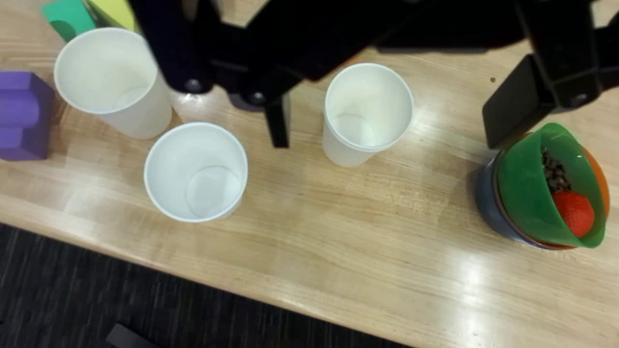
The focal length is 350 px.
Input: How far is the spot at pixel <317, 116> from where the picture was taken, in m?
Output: 0.409 m
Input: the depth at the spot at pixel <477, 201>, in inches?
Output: 15.7 in
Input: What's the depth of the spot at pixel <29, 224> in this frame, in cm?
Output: 36.1 cm
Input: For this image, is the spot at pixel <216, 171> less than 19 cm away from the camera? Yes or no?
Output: no
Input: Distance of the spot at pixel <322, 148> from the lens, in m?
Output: 0.400 m
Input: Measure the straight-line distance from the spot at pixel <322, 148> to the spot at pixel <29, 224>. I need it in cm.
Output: 31.3 cm
